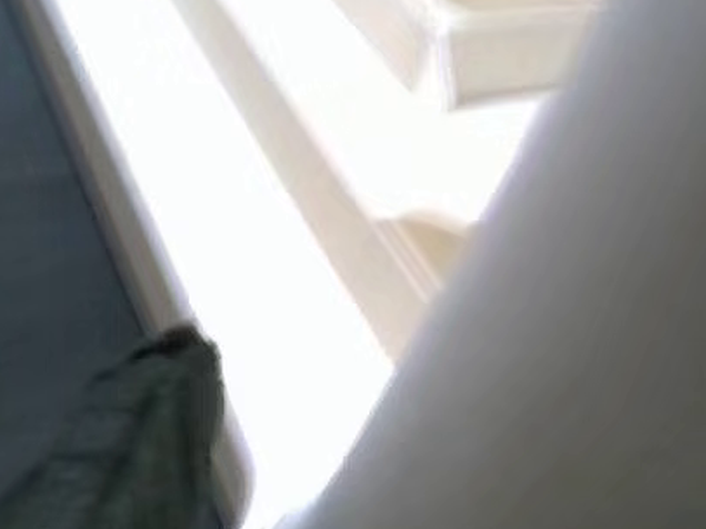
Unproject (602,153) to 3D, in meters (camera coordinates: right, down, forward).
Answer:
(0.024, -0.011, 0.068)

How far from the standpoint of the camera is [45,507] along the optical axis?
6.4cm

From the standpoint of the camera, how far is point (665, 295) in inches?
2.48

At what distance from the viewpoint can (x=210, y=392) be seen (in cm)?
9.2

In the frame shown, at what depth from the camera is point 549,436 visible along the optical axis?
7.2 centimetres

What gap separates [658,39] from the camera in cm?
6.4

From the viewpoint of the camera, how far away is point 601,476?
0.07 meters

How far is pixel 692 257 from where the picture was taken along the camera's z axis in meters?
0.06

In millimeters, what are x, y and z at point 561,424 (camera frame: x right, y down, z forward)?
(21, 16, 71)

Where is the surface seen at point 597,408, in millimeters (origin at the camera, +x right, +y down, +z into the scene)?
(24, 14, 69)

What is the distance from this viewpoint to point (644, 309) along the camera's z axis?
0.212 feet

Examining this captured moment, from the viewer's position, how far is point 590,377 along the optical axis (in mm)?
69
